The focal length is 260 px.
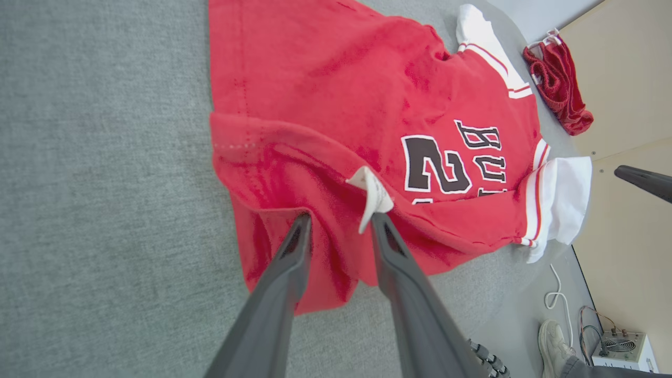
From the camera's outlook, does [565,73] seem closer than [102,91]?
No

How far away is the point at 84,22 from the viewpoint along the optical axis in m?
0.11

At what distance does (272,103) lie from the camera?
0.14 meters

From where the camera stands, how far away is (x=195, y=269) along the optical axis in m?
0.11

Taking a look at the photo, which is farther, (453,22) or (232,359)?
(453,22)

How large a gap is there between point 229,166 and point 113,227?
0.05m

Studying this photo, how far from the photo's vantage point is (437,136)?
213mm

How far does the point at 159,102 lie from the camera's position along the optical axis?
0.388 ft

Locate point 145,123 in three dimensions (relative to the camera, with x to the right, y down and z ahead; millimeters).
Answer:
(-85, -26, 113)

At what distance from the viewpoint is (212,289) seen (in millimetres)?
111

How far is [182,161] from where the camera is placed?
116mm

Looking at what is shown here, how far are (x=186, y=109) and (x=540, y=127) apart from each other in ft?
1.49

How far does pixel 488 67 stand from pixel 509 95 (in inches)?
2.10

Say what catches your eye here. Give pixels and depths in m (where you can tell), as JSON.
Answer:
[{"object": "white cable", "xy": [556, 294]}, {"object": "red cloth", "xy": [556, 79], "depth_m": 0.411}, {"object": "garment", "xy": [341, 105], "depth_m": 0.163}, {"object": "white tag", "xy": [371, 194]}, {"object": "small fan box", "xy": [622, 349]}]

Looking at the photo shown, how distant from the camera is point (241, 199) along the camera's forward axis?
11.7 cm

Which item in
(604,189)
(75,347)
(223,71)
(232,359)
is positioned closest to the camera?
(232,359)

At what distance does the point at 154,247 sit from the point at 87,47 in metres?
0.10

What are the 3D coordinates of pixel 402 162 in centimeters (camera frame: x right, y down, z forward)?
(4.8, -1.4, 18.5)
